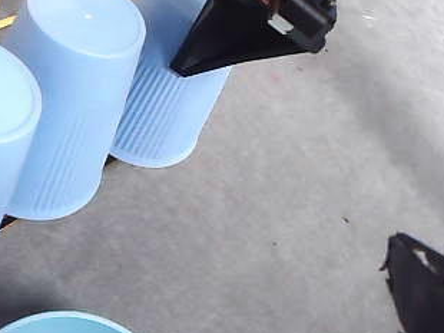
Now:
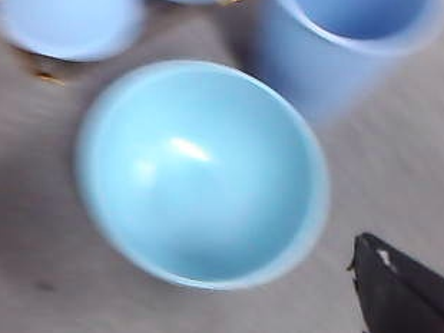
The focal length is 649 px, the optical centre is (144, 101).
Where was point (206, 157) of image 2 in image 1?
out of view
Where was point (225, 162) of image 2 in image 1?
out of view
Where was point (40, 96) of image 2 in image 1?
out of view
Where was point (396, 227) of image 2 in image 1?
out of view
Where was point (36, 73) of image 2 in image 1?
out of view
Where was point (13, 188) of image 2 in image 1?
out of view
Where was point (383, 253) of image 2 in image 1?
on the gripper
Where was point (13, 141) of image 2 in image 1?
out of view
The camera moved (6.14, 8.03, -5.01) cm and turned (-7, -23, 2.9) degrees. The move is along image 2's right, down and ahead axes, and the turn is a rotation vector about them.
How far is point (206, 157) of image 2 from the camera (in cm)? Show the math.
Same point in image 1: out of view, so can't triangulate
Depth by eye ≈ 37.4 cm
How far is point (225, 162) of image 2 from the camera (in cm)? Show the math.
Same point in image 1: out of view, so can't triangulate
Depth by eye ≈ 37.1 cm
